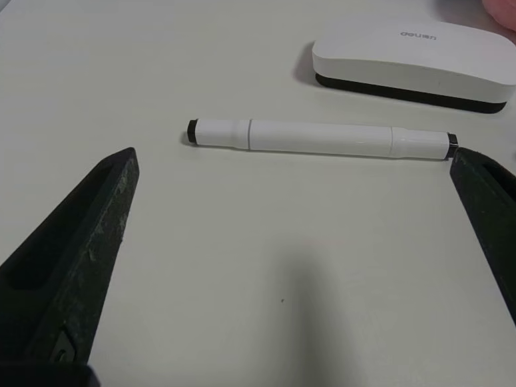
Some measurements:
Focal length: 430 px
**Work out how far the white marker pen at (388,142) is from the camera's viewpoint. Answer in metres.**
Approx. 0.234 m

